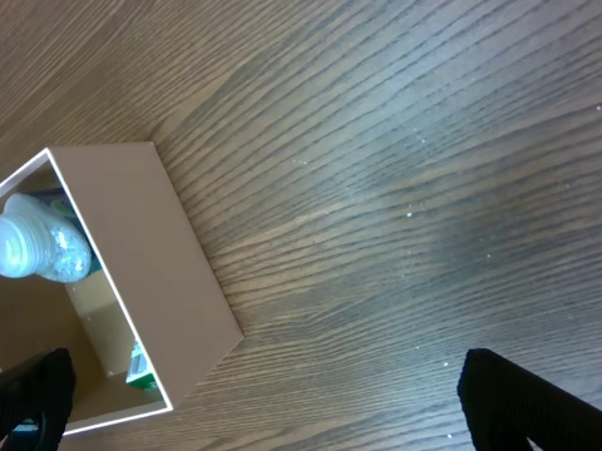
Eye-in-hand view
Question for the scene: gripper goes 7.2 centimetres ahead in its facing direction — is the box at (x=148, y=301) still beyond it? Answer yes or no. Yes.
Please report the left/right offset of the box at (x=148, y=301) from the gripper. Answer in a sentence. To be in line with the box at (x=148, y=301), the fingertips should slide 7.7 centimetres left.
How much left-right adjustment before the fingers are lined up with the bottle at (x=29, y=243)? Answer in a sentence. The TCP must translate sideways to align with the bottle at (x=29, y=243), by 14.7 centimetres left.
The bottle at (x=29, y=243): still ahead of the fingertips after they advance 6.7 centimetres in the direction they face? Answer yes or no. Yes.
